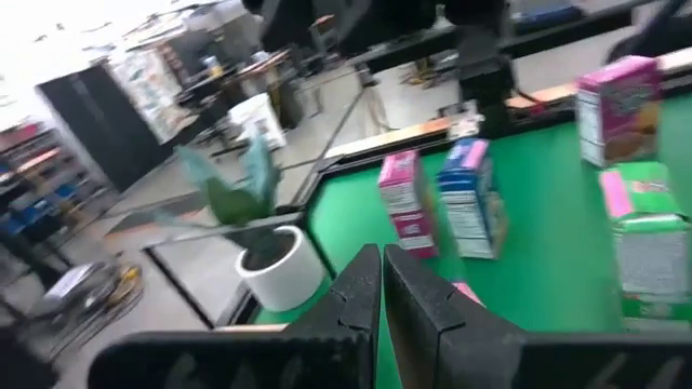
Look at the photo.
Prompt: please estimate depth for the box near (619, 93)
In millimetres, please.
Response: 410 millimetres or so.

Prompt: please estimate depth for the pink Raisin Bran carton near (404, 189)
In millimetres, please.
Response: 395 millimetres or so.

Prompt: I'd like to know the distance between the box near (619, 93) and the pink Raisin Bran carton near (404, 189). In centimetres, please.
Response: The distance is about 28 centimetres.

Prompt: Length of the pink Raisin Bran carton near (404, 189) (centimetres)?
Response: I'd guess 14 centimetres.

